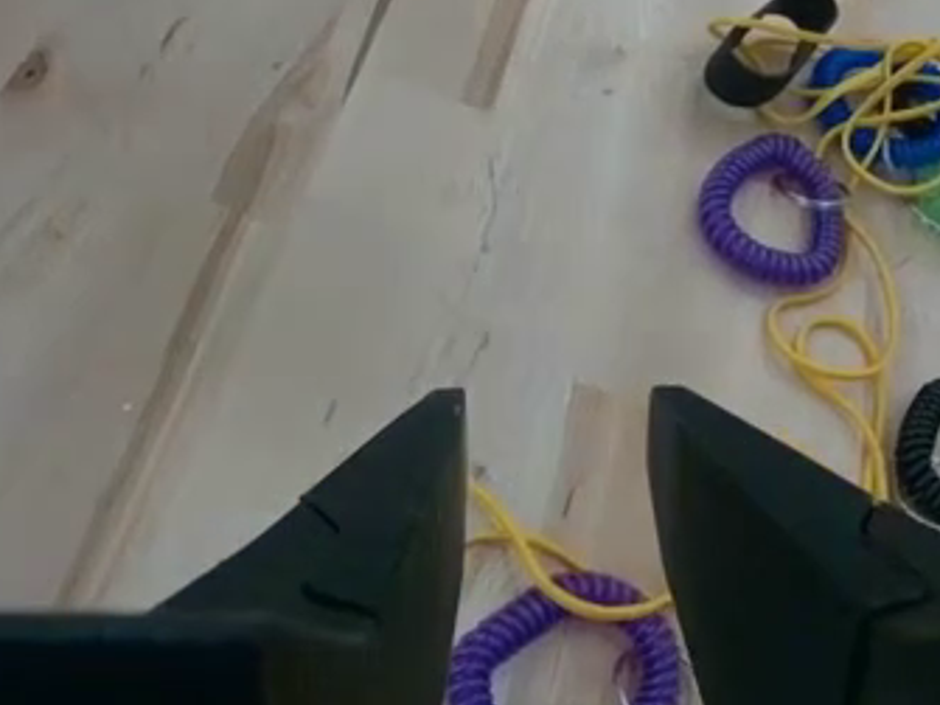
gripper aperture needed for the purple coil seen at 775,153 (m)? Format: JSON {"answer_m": 0.049}
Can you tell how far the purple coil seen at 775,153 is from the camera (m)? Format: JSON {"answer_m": 0.303}
